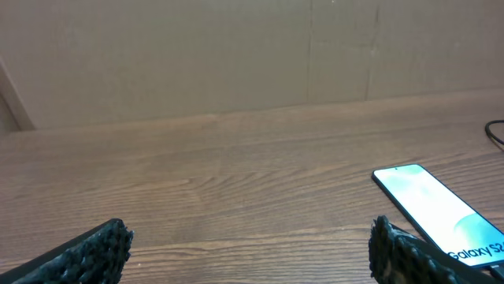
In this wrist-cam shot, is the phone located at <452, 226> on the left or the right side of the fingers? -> right
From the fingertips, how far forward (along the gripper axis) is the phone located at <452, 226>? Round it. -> about 14 centimeters
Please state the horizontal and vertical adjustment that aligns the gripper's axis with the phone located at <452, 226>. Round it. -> right by 22 centimeters; down by 13 centimeters
